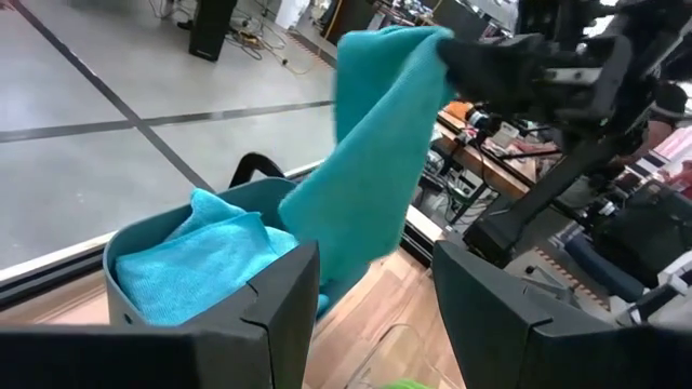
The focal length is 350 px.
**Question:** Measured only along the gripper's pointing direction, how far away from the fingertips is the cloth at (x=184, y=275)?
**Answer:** 19.8 centimetres

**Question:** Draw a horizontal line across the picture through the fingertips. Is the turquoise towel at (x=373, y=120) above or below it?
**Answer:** above

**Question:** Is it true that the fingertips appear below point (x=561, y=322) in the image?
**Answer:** no

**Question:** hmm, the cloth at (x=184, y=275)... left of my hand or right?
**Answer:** left

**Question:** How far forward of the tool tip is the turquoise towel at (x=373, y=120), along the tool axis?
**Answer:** 17.5 centimetres

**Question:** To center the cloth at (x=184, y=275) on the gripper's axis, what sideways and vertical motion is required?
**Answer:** 17.2 centimetres left, 13.3 centimetres down

